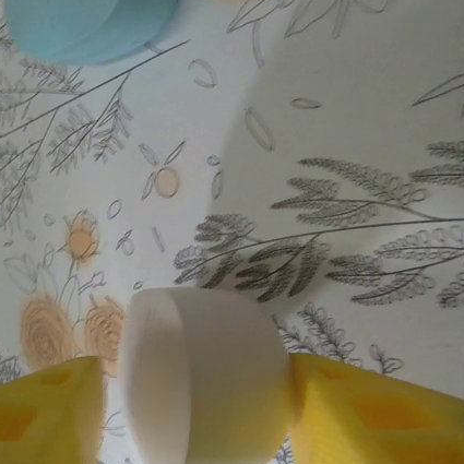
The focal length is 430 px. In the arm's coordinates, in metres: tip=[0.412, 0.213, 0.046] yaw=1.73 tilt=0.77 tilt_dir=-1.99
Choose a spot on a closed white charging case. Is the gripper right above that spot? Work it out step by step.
Closed white charging case: pixel (209, 363)
Where the gripper would land: (195, 377)
Error right in the image ≈ 0.007 m
Error up in the image ≈ 0.006 m
Image right, in the arm's axes = (cos(yaw), sin(yaw)) = (cos(1.73), sin(1.73)) = (-0.159, 0.987)
Image up, in the arm's axes = (-sin(yaw), cos(yaw)) = (-0.987, -0.159)
Move = error right × image right + error up × image up = 0.007 × (-0.159, 0.987) + 0.006 × (-0.987, -0.159) = (-0.007, 0.006) m
Goal = tip + move = (0.412, 0.213) + (-0.007, 0.006) = (0.405, 0.219) m
Length of the move = √((-0.007)² + 0.006²) = 0.009 m
Lined up (within 0.02 m)? 0.009 < 0.02, so yes
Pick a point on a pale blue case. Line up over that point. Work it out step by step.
Pale blue case: pixel (88, 2)
Where the gripper would land: (195, 377)
Error right in the image ≈ -0.034 m
Error up in the image ≈ 0.091 m
Image right, in the arm's axes = (cos(yaw), sin(yaw)) = (cos(1.73), sin(1.73)) = (-0.159, 0.987)
Image up, in the arm's axes = (-sin(yaw), cos(yaw)) = (-0.987, -0.159)
Move = error right × image right + error up × image up = -0.034 × (-0.159, 0.987) + 0.091 × (-0.987, -0.159) = (-0.084, -0.048) m
Goal = tip + move = (0.412, 0.213) + (-0.084, -0.048) = (0.328, 0.165) m
Length of the move = √((-0.084)² + (-0.048)²) = 0.097 m
Lined up before moving (within 0.02 m)? 0.097 ≥ 0.02, so no
